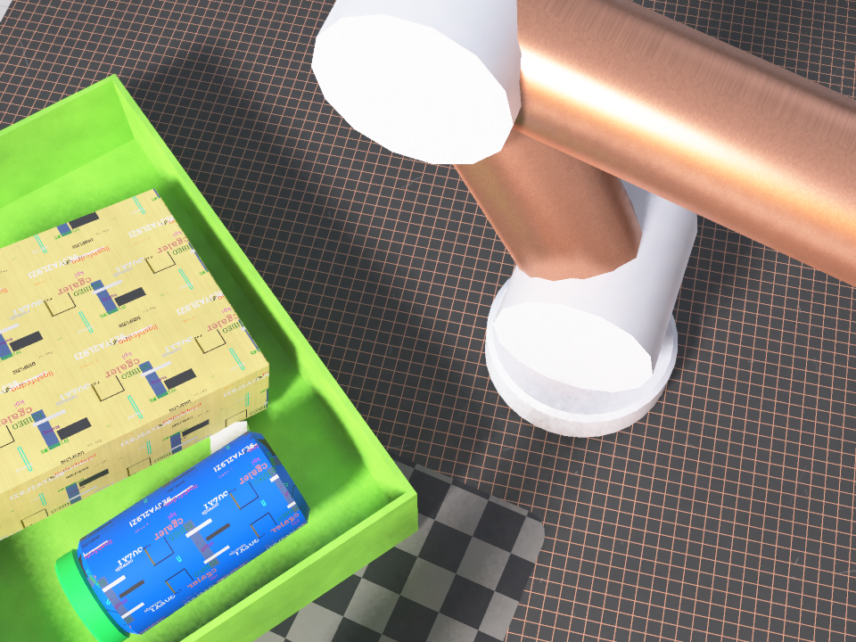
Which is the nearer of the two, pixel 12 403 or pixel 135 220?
pixel 12 403

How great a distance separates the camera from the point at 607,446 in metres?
0.781

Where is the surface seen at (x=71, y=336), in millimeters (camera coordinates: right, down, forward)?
(-229, 10, 720)

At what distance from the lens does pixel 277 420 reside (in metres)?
0.787

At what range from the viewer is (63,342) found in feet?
2.353

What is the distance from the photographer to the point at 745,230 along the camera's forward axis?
529mm

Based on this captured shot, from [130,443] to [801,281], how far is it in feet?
1.637

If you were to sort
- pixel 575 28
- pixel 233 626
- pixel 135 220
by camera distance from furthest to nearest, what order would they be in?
1. pixel 135 220
2. pixel 233 626
3. pixel 575 28

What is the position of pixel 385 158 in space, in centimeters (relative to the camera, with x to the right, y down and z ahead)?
(-3.4, -13.0, 89.5)

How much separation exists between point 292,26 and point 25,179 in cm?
26.0

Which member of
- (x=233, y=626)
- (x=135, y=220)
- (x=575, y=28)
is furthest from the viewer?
(x=135, y=220)

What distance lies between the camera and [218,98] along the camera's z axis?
36.35 inches

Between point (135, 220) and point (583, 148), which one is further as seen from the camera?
point (135, 220)

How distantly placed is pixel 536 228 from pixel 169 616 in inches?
13.65

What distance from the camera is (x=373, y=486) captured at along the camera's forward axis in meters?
0.764

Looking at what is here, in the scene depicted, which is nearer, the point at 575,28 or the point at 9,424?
the point at 575,28

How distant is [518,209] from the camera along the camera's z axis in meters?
0.613

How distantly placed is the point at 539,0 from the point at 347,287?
366mm

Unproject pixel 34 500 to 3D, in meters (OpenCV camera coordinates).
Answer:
(-0.242, 0.111, 0.690)

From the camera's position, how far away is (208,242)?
2.803 ft

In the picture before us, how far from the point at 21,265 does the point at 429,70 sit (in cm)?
36.4

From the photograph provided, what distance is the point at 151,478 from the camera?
767mm

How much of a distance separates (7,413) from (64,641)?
0.153 metres
